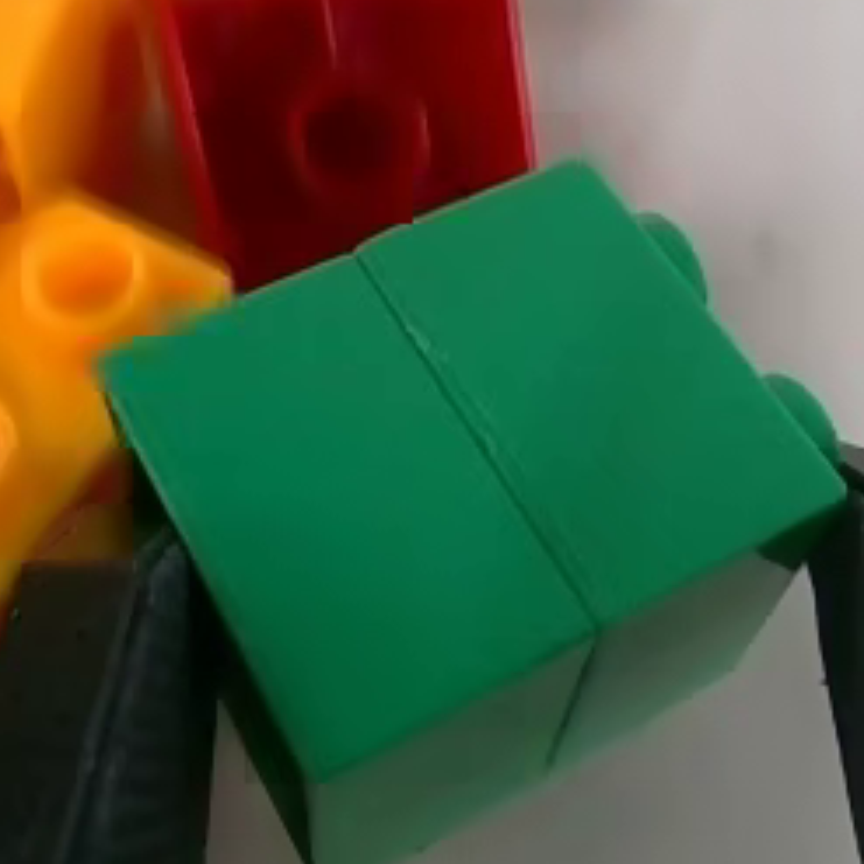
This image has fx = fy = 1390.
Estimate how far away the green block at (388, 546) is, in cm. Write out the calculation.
True span ≈ 1.9 cm
Edges: (228, 621), (504, 493)
Span in the image = sqrt((504 - 228)^2 + (621 - 493)^2) = 304 px
Distance = focal length * true span / span in the image = 1390 * 1.9 / 304 = 8.7 cm
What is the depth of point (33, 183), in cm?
11.7
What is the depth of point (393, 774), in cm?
8.7
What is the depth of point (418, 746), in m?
0.085
